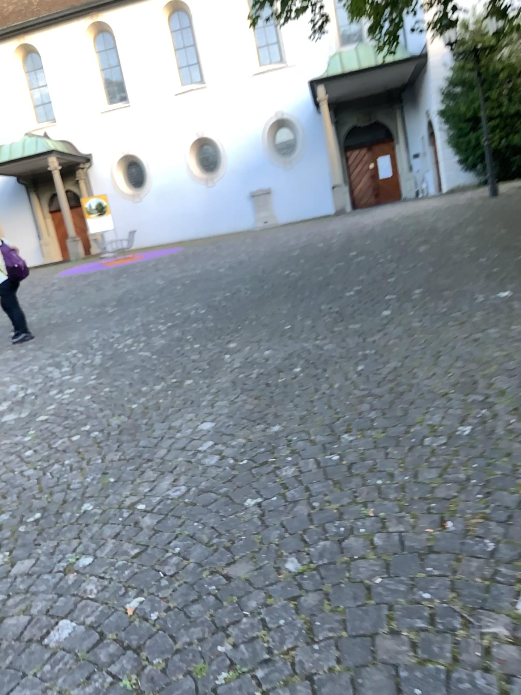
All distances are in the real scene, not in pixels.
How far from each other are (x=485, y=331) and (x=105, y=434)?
2.52 metres

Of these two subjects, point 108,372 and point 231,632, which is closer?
point 231,632

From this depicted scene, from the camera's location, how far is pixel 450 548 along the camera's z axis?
185 cm

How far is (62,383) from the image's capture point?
495 centimetres

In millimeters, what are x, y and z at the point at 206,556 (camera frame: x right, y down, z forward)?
(-191, 780, 2102)

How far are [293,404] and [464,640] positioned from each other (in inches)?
75.4

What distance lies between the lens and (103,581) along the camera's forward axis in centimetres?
210

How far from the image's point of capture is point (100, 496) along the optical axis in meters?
2.75

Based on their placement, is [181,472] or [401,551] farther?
[181,472]

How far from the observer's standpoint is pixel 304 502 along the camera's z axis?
7.56 ft

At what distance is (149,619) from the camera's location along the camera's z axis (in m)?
1.84

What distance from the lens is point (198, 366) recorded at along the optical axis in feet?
14.8

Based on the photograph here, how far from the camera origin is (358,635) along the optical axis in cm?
159

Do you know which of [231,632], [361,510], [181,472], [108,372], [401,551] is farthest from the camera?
[108,372]

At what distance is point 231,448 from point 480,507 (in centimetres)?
131

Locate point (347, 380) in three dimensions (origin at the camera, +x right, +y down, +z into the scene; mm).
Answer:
(534, 244, 3539)

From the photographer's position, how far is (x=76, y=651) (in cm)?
179

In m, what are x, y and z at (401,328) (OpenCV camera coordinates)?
(1.06, -0.08, 4.36)

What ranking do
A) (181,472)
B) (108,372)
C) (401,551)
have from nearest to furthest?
(401,551), (181,472), (108,372)

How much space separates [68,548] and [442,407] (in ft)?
5.95

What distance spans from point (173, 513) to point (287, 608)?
2.74ft

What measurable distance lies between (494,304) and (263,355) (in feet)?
5.91
